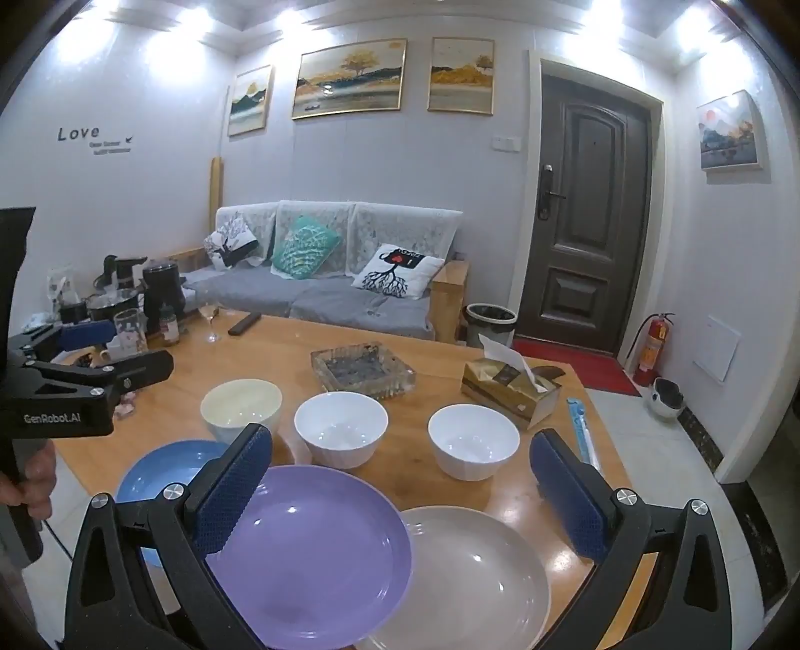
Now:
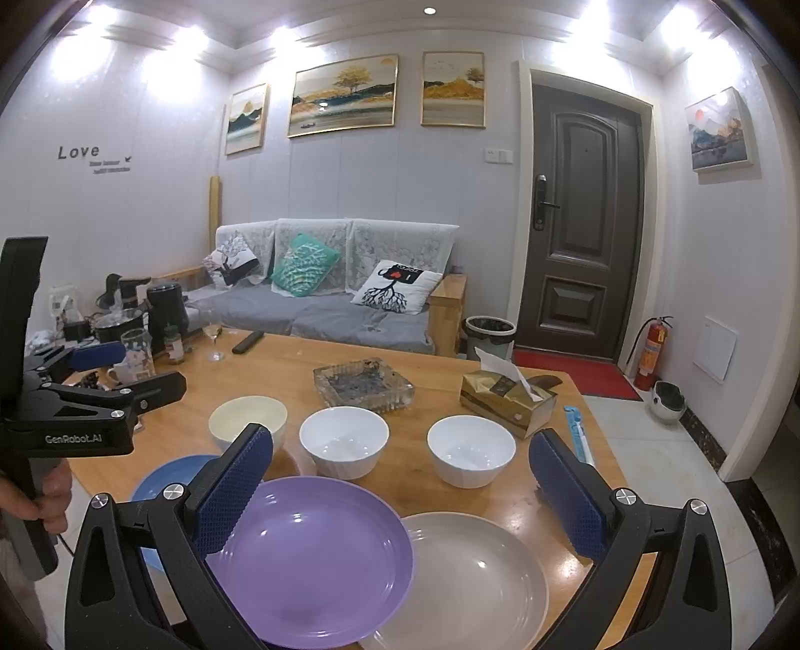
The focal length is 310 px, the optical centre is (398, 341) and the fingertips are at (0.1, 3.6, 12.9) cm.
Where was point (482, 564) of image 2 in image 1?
[479, 559]
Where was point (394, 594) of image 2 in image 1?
[392, 592]
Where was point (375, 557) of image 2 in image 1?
[373, 553]
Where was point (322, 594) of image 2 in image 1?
[318, 587]
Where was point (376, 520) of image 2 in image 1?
[373, 513]
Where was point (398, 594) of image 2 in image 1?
[396, 593]
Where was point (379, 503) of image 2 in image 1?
[377, 495]
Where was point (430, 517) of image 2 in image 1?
[430, 510]
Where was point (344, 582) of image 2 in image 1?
[339, 578]
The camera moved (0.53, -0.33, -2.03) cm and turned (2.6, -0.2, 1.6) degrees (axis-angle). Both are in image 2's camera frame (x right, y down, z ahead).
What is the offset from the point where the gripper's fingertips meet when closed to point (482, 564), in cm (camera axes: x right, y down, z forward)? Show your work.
Same point in image 1: (479, 559)
Lens distortion: too large to triangulate
Depth: about 26.7 cm
Right of the camera: about 9.3 cm
Down from the camera: about 24.7 cm
From the fingertips = (right, down, depth) - fingertips = (9.3, 24.7, 26.7) - (0.1, 3.6, 12.9) = (9.2, 21.1, 13.8) cm
Would the fingertips close on that exact spot? no
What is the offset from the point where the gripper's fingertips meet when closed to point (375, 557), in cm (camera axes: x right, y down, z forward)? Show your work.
Same point in image 1: (373, 553)
Lens distortion: too large to triangulate
Depth: about 26.5 cm
Right of the camera: about -2.4 cm
Down from the camera: about 22.6 cm
From the fingertips = (right, down, depth) - fingertips = (-2.4, 22.6, 26.5) - (0.1, 3.6, 12.9) = (-2.5, 19.0, 13.6) cm
Would the fingertips close on that exact spot? no
